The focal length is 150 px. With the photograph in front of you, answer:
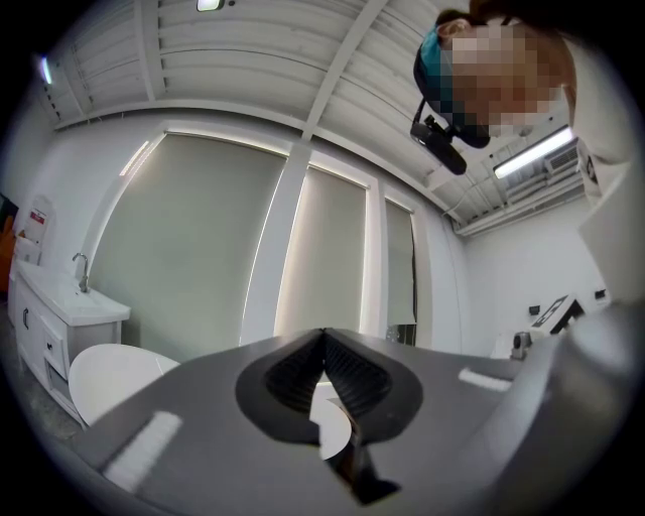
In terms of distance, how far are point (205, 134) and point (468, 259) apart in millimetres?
4359

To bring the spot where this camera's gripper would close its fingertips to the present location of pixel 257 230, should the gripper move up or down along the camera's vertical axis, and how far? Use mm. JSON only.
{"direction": "up", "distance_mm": 258}

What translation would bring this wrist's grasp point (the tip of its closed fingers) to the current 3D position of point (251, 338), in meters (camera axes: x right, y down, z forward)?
(-0.475, 0.459, 0.710)

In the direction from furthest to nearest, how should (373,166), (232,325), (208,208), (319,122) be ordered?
1. (373,166)
2. (319,122)
3. (208,208)
4. (232,325)

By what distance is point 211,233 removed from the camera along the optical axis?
988mm

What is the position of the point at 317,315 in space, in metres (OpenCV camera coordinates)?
(-0.070, 0.492, 1.189)

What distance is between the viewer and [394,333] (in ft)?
5.276

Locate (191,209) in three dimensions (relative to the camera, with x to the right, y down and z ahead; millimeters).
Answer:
(-1078, -375, 953)

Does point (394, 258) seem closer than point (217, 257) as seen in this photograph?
No

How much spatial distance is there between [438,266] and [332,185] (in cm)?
171.0

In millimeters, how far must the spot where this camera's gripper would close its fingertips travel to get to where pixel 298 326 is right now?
1138

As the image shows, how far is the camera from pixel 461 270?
6.717 feet

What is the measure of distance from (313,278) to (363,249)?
61.4cm

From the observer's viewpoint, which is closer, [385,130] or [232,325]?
[232,325]

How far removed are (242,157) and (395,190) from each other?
1789 mm

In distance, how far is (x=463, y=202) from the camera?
1.924 meters

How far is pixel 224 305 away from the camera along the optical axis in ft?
3.017

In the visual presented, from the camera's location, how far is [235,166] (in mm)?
1175

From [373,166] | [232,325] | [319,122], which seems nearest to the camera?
[232,325]

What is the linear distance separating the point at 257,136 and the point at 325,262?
1.418 metres

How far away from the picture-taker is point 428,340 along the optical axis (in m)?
1.436

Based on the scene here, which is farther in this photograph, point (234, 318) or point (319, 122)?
point (319, 122)

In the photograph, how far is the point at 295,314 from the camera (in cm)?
112.1

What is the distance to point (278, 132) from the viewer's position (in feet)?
4.122

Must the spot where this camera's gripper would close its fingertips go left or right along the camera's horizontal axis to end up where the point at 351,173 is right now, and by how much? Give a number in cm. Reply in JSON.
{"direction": "right", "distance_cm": 27.5}

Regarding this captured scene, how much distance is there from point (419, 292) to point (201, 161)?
2797mm

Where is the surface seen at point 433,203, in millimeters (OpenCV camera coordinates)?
(1780, -879, 2143)
